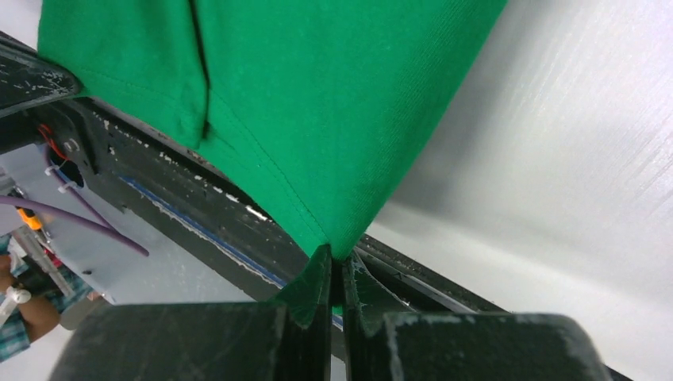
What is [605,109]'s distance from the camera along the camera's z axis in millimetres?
101

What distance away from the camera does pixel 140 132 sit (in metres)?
0.277

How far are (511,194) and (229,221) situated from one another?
0.663ft

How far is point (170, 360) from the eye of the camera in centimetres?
3.0

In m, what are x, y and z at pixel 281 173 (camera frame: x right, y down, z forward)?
(-0.031, -0.011, 0.174)

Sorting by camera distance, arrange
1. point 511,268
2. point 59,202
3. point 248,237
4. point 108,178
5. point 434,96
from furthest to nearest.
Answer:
1. point 59,202
2. point 108,178
3. point 248,237
4. point 511,268
5. point 434,96

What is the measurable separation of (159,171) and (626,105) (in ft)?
0.979

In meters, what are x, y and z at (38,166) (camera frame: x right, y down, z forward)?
(-0.438, -0.042, 0.490)

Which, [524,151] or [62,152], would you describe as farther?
[62,152]

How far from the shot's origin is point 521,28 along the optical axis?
101 millimetres

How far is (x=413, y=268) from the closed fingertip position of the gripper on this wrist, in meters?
0.054

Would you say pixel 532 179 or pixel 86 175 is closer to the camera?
pixel 532 179

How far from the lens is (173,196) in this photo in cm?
29.4

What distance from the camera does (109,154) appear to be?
0.318m

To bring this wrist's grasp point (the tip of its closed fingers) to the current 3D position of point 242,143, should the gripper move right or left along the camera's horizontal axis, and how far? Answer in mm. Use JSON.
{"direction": "left", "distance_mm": 52}

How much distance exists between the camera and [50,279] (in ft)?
4.015

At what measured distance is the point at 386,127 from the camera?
0.125m

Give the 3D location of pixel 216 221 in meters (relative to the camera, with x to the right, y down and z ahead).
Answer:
(-0.102, 0.021, 0.276)

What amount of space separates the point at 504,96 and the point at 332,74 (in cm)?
6.3

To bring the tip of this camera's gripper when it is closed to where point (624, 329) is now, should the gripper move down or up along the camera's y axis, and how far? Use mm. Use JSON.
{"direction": "down", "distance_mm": 27}

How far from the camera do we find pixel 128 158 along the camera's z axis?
0.995 feet

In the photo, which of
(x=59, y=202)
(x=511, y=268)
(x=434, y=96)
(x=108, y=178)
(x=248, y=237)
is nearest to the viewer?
(x=434, y=96)

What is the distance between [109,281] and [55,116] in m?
0.407

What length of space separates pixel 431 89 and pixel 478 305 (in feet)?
0.371

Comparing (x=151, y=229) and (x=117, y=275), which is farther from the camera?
(x=117, y=275)

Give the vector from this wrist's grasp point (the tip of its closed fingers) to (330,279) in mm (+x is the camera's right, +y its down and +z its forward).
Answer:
(-2, -2, -48)

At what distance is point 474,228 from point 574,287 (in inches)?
1.76
